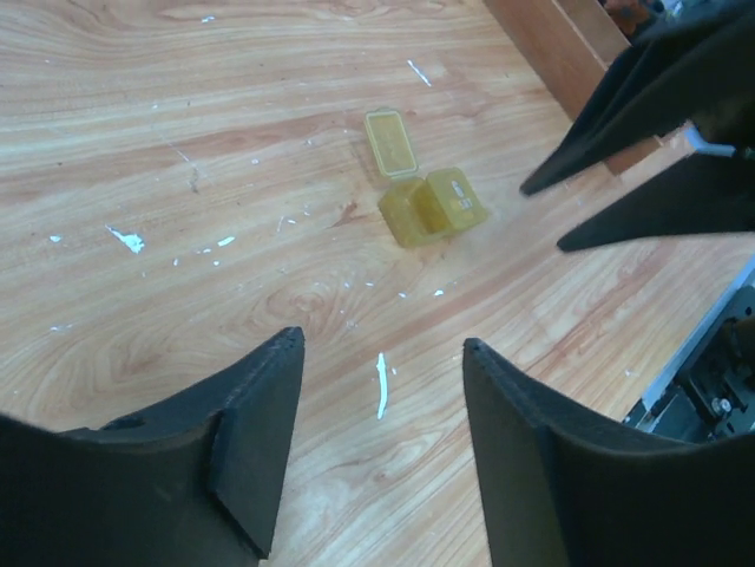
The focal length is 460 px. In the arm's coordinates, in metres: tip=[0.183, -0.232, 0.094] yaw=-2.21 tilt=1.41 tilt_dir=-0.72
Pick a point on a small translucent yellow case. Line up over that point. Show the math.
Small translucent yellow case: at (437, 207)
Spot straight below the gripper: (302, 404)
Gap right in the image ≈ 0.063 m
Gap up in the image ≈ 0.124 m
Image right, in the arm's axes = (cos(yaw), sin(yaw)) = (cos(-2.21), sin(-2.21)) = (-0.597, -0.803)
Image up, in the arm's axes = (-sin(yaw), cos(yaw)) = (0.803, -0.597)
Move = gap right × image right + gap up × image up = 0.063 × (-0.597, -0.803) + 0.124 × (0.803, -0.597) = (0.062, -0.125) m
New position = tip + move = (0.183, -0.232) + (0.062, -0.125) = (0.245, -0.357) m
Length of the move = √(0.062² + (-0.125)²) = 0.140 m
Lined up already (within 0.02 m)? 0.140 ≥ 0.02, so no
